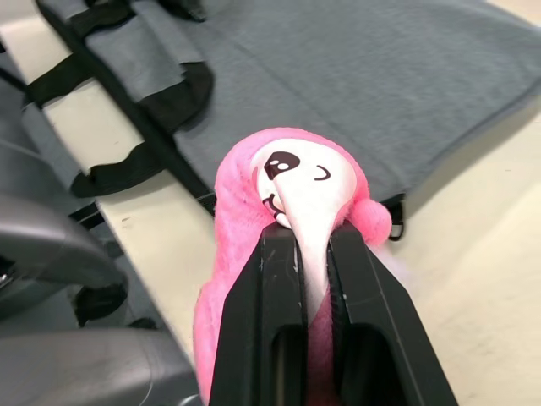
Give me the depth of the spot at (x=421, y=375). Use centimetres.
Approximately 5.4 cm.
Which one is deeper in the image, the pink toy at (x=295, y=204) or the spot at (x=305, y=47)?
The spot at (x=305, y=47).
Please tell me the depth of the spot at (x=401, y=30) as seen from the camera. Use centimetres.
Approximately 24.9 cm.
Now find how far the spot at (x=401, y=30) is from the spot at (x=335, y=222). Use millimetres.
Approximately 229 mm.
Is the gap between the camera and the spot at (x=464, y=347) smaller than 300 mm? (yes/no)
Yes.
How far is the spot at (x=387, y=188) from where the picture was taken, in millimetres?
Approximately 167 mm.
